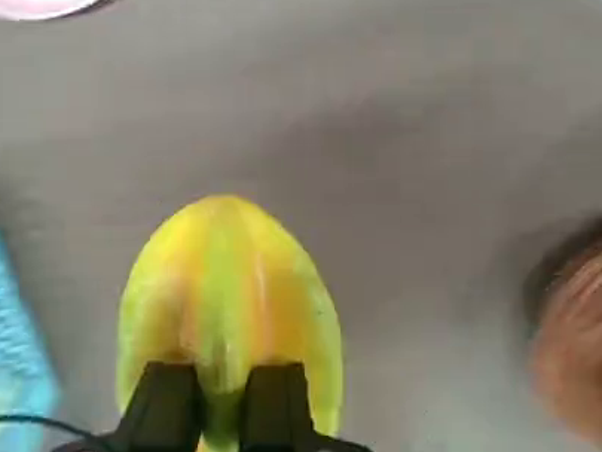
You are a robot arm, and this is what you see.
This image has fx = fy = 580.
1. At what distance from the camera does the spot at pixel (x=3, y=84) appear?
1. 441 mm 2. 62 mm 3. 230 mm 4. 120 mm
1
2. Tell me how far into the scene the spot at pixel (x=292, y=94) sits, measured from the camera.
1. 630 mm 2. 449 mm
2
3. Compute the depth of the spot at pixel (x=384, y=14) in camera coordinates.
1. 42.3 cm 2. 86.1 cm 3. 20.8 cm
1
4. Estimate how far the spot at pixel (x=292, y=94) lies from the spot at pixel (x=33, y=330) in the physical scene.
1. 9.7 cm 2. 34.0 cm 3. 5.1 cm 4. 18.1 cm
2
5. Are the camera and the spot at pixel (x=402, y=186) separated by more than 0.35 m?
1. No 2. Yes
2
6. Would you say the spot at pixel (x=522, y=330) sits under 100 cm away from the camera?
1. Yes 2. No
1
